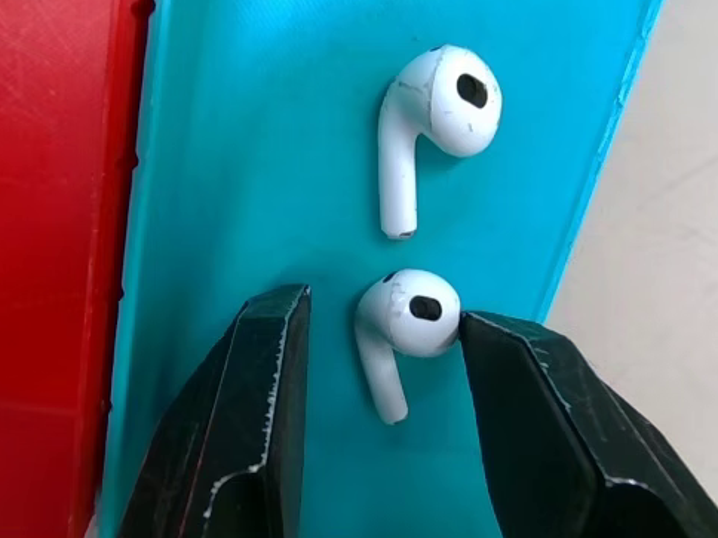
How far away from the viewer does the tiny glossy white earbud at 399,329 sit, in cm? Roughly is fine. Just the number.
10
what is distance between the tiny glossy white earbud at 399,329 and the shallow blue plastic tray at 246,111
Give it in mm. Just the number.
44
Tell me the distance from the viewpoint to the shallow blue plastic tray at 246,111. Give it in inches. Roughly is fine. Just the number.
4
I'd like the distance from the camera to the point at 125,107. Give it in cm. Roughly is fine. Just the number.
8
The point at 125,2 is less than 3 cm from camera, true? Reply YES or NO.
NO
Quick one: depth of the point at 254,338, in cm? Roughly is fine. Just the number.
8
